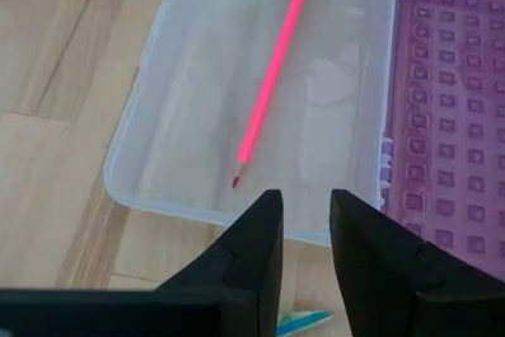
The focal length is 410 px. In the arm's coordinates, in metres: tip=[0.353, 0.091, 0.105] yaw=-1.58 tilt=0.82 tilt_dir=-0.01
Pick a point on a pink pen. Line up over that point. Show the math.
Pink pen: at (272, 78)
Where the gripper would land: (285, 269)
Error right in the image ≈ -0.006 m
Error up in the image ≈ 0.114 m
Image right, in the arm's axes = (cos(yaw), sin(yaw)) = (cos(-1.58), sin(-1.58)) = (-0.009, -1.000)
Image up, in the arm's axes = (-sin(yaw), cos(yaw)) = (1.000, -0.009)
Move = error right × image right + error up × image up = -0.006 × (-0.009, -1.000) + 0.114 × (1.000, -0.009) = (0.114, 0.005) m
Target = tip + move = (0.353, 0.091) + (0.114, 0.005) = (0.467, 0.096) m
Length of the move = √(0.114² + 0.005²) = 0.114 m
Lined up to begin with (within 0.02 m)? 0.114 ≥ 0.02, so no
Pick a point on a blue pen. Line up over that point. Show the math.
Blue pen: at (303, 323)
Where the gripper would land: (285, 269)
Error right in the image ≈ 0.008 m
Error up in the image ≈ -0.025 m
Image right, in the arm's axes = (cos(yaw), sin(yaw)) = (cos(-1.58), sin(-1.58)) = (-0.009, -1.000)
Image up, in the arm's axes = (-sin(yaw), cos(yaw)) = (1.000, -0.009)
Move = error right × image right + error up × image up = 0.008 × (-0.009, -1.000) + (-0.025) × (1.000, -0.009) = (-0.025, -0.008) m
Target = tip + move = (0.353, 0.091) + (-0.025, -0.008) = (0.328, 0.083) m
Length of the move = √((-0.025)² + (-0.008)²) = 0.026 m
Lined up to begin with (within 0.02 m)? 0.026 ≥ 0.02, so no
